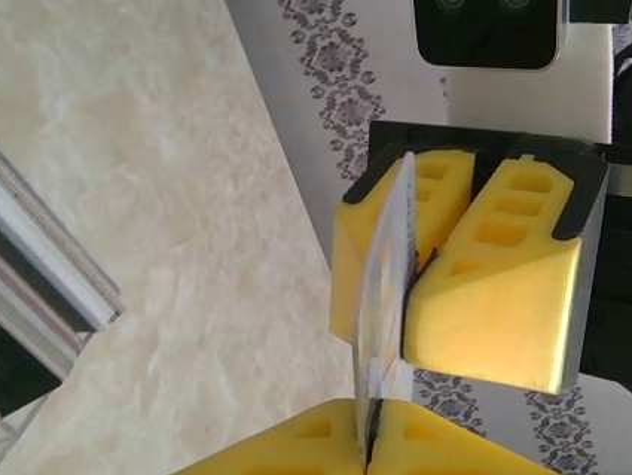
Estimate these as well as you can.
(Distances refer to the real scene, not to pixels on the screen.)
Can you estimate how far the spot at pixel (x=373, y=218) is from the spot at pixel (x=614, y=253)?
78mm.
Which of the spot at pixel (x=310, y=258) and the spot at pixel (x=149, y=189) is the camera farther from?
The spot at pixel (x=310, y=258).
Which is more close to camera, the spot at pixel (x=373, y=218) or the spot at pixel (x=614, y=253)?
The spot at pixel (x=373, y=218).
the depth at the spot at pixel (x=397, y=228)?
102mm.
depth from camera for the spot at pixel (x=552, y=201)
130mm.
